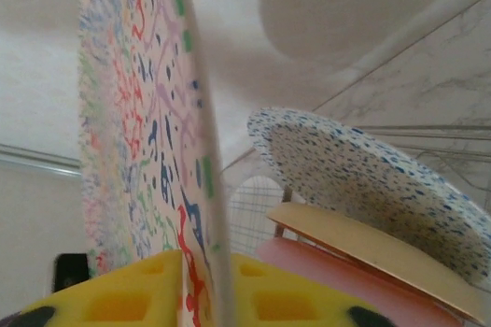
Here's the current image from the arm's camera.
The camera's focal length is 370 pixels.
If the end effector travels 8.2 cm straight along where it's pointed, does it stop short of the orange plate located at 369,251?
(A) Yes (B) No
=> (A)
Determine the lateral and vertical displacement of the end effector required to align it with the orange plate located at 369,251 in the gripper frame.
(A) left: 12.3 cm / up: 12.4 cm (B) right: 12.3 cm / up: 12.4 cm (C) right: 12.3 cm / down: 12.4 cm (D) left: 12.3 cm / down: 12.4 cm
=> (C)
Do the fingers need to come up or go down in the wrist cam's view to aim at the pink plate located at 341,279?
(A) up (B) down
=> (B)
